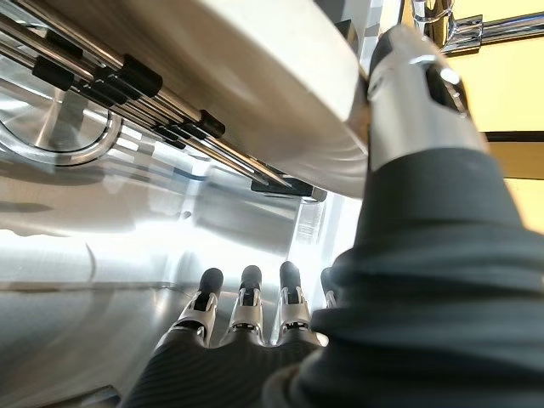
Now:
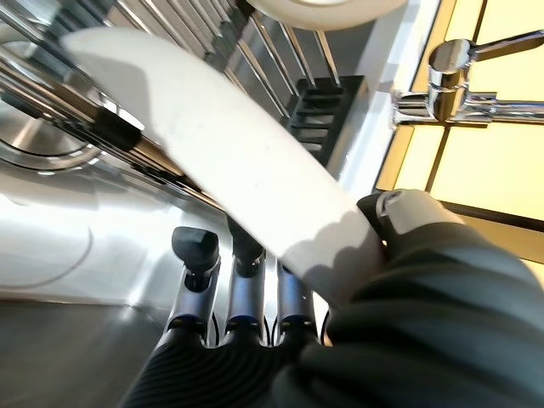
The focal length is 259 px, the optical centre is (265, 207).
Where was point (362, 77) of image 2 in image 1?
[349, 22]
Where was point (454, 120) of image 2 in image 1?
[446, 50]
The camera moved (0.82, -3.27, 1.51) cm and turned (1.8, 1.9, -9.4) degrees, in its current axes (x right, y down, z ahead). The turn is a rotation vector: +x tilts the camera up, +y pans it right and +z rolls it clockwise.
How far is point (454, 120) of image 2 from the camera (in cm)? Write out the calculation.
Match in image 1: (446, 50)
Lens distortion: small
Corrected for the turn = (446, 50) rotated by (-1.8, -1.9, 9.4) degrees = (452, 94)
Shift in y = 94 - 120 = -26 px
Pixels from centre = 94 - 207 = -113 px
Depth = (focal length * move down - pixels from centre * move ahead) / shift = (259 * (-3.27) - (-113) * 1.51) / (-26) = (-846.93 - (-170.63)) / (-26) = -676.3 / (-26) = 26.0 cm
